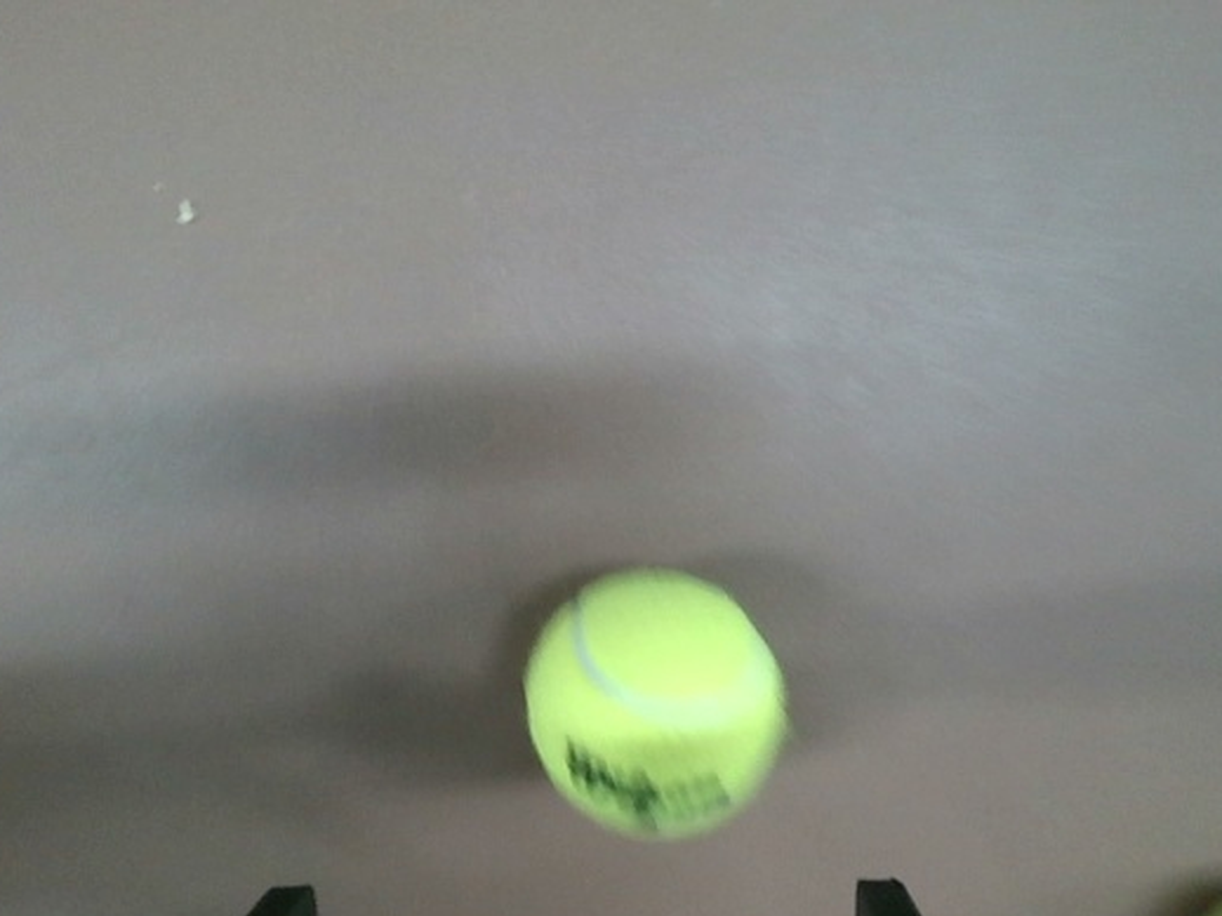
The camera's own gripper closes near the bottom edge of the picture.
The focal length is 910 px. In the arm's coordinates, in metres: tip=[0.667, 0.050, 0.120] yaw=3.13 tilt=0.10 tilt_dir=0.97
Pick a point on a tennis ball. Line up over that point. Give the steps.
Tennis ball: pixel (655, 684)
Where the gripper would land: (616, 760)
Offset right in the image ≈ 0.010 m
Offset up in the image ≈ 0.018 m
Image right, in the arm's axes = (cos(yaw), sin(yaw)) = (cos(3.13), sin(3.13)) = (-1.000, 0.012)
Image up, in the arm's axes = (-sin(yaw), cos(yaw)) = (-0.012, -1.000)
Move = offset right × image right + offset up × image up = 0.010 × (-1.000, 0.012) + 0.018 × (-0.012, -1.000) = (-0.010, -0.018) m
Target = tip + move = (0.667, 0.050) + (-0.010, -0.018) = (0.657, 0.032) m
Distance to move = √((-0.010)² + (-0.018)²) = 0.021 m
Lined up before the move (within 0.02 m)? 0.021 ≥ 0.02, so no
